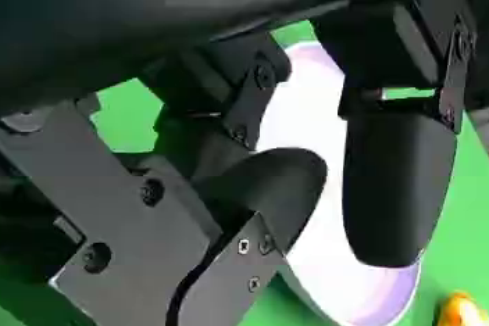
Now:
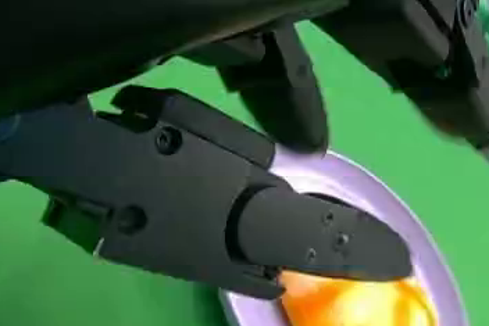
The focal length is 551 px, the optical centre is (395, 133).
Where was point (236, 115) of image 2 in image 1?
hidden
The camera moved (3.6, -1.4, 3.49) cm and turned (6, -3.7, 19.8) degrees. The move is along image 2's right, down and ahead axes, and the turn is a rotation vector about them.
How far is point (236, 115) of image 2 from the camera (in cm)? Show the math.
In image 1: hidden, so can't triangulate
Depth ≈ 38.2 cm
